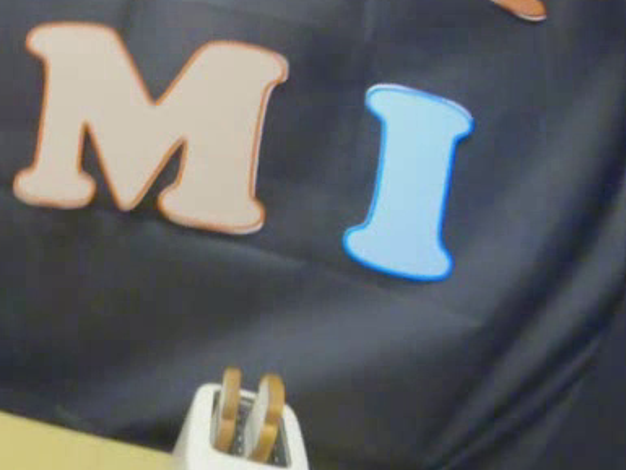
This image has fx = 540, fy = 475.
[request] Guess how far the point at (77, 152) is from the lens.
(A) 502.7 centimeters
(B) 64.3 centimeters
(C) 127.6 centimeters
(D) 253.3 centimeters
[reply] (B) 64.3 centimeters
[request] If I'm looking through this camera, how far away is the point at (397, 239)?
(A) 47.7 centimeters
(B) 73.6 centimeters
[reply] (B) 73.6 centimeters
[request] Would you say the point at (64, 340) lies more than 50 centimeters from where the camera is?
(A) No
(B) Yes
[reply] (B) Yes
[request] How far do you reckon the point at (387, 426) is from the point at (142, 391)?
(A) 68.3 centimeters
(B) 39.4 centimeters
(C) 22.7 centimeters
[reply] (B) 39.4 centimeters
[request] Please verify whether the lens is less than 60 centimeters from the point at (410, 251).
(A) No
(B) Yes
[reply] (A) No
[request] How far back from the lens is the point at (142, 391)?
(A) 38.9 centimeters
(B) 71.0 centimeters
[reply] (B) 71.0 centimeters
